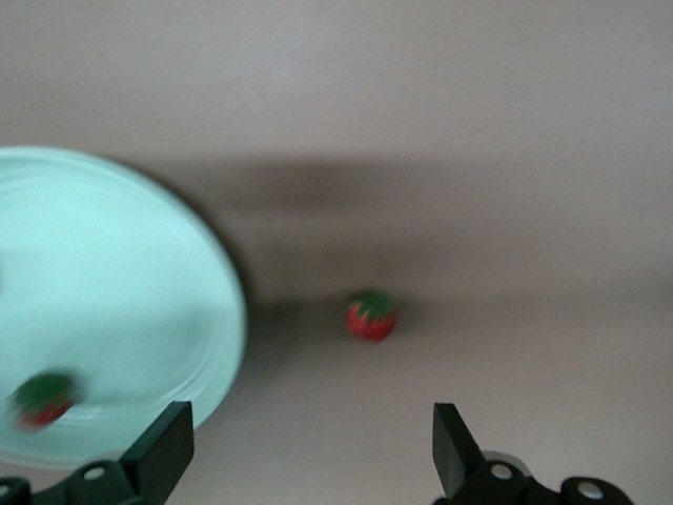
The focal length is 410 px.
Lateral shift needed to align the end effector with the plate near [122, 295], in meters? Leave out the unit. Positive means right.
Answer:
-0.125
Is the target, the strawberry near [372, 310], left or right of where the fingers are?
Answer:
right
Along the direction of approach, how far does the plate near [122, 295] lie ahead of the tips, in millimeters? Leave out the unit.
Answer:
90
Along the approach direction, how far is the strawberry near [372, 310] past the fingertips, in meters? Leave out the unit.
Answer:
0.100
